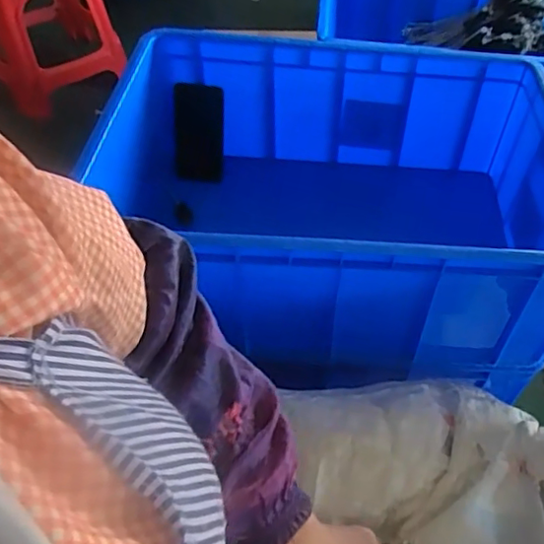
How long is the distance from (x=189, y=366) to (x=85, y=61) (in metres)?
1.849

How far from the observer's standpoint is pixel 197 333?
0.435 m

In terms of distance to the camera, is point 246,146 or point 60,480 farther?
point 246,146

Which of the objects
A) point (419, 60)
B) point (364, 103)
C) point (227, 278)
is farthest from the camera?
point (364, 103)

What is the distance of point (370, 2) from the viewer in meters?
1.508

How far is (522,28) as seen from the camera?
44.19 inches

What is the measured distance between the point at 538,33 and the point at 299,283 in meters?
0.941

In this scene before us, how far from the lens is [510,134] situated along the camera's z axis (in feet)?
2.886

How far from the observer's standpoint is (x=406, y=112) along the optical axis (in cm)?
91.2

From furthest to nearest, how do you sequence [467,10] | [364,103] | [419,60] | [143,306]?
[467,10]
[364,103]
[419,60]
[143,306]

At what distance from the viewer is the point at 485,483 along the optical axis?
53.4cm

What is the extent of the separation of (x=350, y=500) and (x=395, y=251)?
9.37 inches

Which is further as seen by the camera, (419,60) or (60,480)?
(419,60)

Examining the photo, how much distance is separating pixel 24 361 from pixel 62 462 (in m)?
0.039

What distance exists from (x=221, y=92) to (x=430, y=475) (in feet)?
2.144

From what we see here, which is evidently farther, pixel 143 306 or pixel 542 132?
pixel 542 132

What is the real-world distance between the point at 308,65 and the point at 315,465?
1.972 ft

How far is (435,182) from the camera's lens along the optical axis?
0.993 m

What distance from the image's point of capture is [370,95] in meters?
0.901

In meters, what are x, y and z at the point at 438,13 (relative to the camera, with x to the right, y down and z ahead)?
(0.467, -0.734, 1.474)

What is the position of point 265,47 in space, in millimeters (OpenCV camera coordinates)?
(-10, -352, 857)

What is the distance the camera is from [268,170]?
1042 millimetres

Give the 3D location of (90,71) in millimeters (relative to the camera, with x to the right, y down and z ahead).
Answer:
(-620, -701, 1987)
